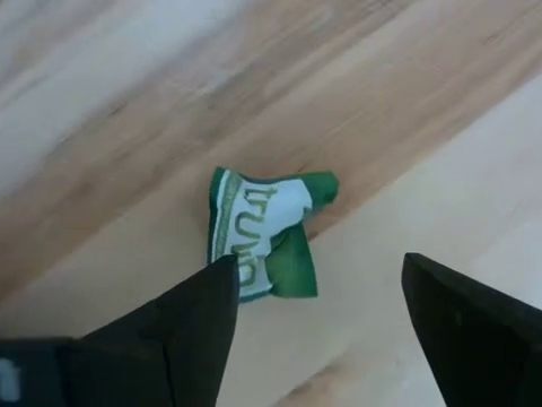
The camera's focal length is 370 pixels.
Question: Give the depth of the spot at pixel (409, 42) relative to the camera. Report lengths in metres. Return JSON.
Answer: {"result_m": 0.133}

Question: Given the spot at pixel (335, 289) and the crumpled packet located at (264, 232), return the one closer to the camera. Return JSON.
Answer: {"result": "crumpled packet located at (264, 232)"}

Question: Estimate depth: the spot at pixel (221, 22). Report lengths in metres. Return JSON.
Answer: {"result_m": 0.127}

Question: Estimate how far the spot at pixel (409, 42) lies from the crumpled packet located at (264, 232) in the physical scene. Report lengths in metres. Return JSON.
Answer: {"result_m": 0.088}

Question: distance from camera to the spot at pixel (379, 144) (metres)? Return JSON.
Answer: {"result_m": 0.139}

Question: Please report the distance between the lens and the spot at pixel (16, 123). Report lengths in metres. Return JSON.
Answer: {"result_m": 0.129}

